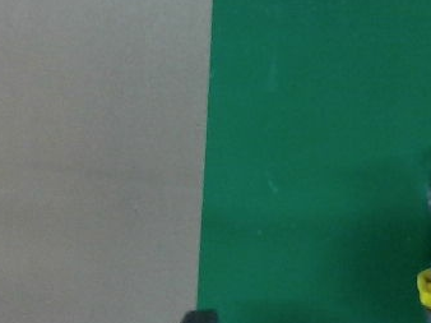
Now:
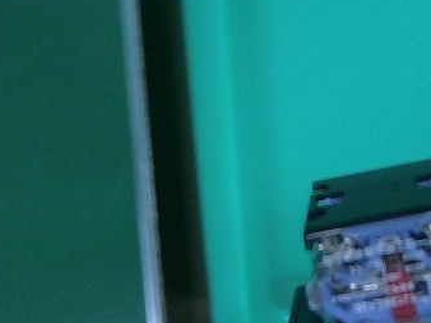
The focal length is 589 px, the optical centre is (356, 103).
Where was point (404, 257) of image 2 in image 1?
moved
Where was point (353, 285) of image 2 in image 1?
moved
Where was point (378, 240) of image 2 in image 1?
moved
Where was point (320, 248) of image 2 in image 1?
moved
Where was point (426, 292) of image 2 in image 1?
moved
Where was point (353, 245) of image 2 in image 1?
moved
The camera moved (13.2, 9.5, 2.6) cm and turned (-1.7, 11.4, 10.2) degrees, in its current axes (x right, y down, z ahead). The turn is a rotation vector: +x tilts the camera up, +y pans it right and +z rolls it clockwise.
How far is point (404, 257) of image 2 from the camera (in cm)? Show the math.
In image 1: it moved, so can't triangulate
Depth ≈ 12.9 cm
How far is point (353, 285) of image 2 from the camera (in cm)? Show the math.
In image 1: it moved, so can't triangulate
Depth ≈ 12.7 cm
